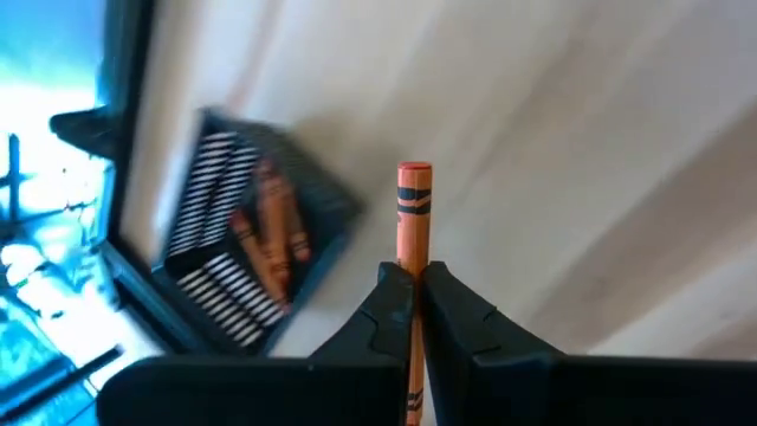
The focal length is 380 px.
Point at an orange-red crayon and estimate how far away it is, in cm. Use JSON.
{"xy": [240, 224], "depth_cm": 30.0}
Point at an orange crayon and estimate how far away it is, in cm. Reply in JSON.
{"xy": [275, 232], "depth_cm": 28.2}
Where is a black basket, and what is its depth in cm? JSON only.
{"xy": [206, 277], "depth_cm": 30.4}
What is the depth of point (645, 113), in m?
0.165
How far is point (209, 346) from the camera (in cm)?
36.0
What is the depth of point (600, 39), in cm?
16.4
